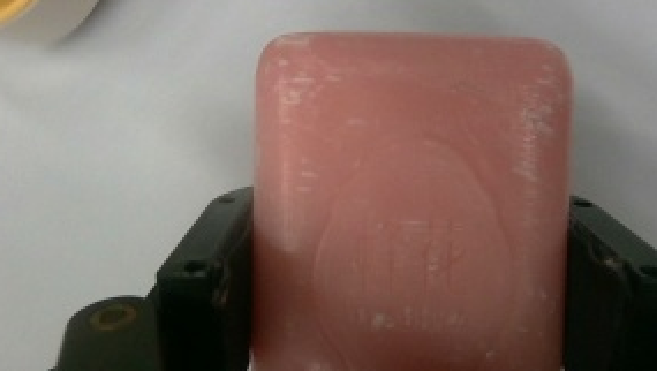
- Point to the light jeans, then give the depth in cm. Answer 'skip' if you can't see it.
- skip
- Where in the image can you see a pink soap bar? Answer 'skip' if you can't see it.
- <411, 261>
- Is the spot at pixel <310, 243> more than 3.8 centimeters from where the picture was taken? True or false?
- true
